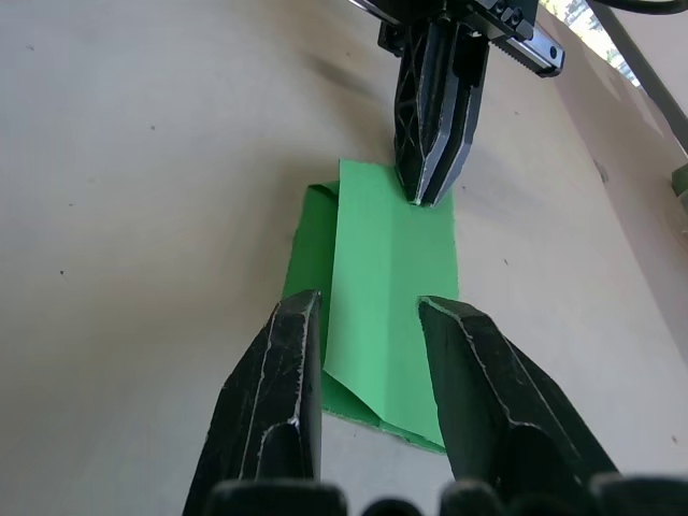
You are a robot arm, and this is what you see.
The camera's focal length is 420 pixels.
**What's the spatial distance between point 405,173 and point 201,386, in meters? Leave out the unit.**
0.12

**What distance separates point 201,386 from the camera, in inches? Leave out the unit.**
4

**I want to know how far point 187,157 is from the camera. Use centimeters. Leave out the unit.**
12

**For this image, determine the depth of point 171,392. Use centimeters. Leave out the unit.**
9

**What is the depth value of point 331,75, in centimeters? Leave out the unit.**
19

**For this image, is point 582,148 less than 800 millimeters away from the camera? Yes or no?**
yes

